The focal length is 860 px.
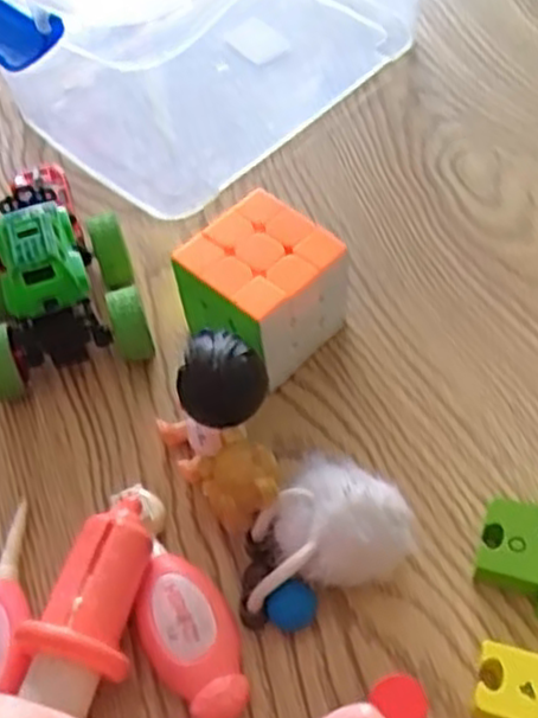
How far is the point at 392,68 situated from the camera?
51.8 cm

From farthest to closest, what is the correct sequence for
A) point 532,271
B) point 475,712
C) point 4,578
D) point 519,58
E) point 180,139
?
point 519,58 > point 180,139 > point 532,271 > point 4,578 > point 475,712

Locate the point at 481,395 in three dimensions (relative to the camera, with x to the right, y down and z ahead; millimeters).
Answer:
(95, 16, 386)

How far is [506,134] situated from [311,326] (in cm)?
18.5

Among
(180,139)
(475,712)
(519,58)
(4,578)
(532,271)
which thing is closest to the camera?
(475,712)

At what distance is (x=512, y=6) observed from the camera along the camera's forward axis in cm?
57.2

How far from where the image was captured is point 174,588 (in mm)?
333

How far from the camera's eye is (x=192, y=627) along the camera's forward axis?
0.323 metres

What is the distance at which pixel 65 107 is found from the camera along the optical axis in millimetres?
509

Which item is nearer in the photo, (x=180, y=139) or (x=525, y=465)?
(x=525, y=465)

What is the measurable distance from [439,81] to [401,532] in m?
0.308

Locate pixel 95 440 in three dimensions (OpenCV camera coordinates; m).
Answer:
(-0.078, 0.036, 0.390)

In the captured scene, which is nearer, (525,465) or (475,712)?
(475,712)

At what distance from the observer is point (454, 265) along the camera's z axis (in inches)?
16.76

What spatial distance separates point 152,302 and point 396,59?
22.3 cm

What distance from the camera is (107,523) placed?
327mm

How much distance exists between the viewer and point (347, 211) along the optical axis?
1.509 ft

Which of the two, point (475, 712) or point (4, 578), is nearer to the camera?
point (475, 712)

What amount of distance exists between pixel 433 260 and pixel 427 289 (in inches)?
0.74

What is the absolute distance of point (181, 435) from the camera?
1.249ft

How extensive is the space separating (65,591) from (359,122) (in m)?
0.312

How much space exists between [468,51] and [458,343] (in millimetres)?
235

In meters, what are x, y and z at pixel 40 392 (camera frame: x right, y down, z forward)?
(-0.106, 0.015, 0.400)
